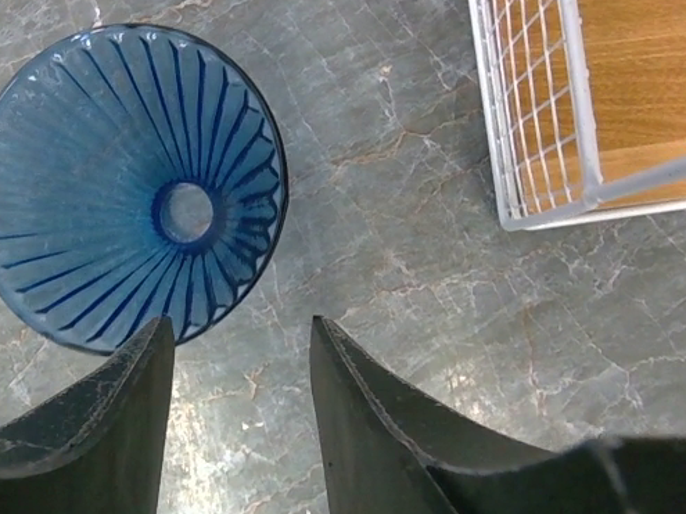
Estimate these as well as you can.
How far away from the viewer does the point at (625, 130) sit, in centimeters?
The camera is 22.7 centimetres from the point at (625, 130).
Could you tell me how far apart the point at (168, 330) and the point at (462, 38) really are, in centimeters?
Best guess: 17.1 centimetres.
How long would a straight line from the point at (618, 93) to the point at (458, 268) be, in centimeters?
Best guess: 8.2 centimetres.
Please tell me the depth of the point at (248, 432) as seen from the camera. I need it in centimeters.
I'd estimate 24.0 centimetres.
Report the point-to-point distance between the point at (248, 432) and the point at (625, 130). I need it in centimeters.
Estimated: 18.0 centimetres.
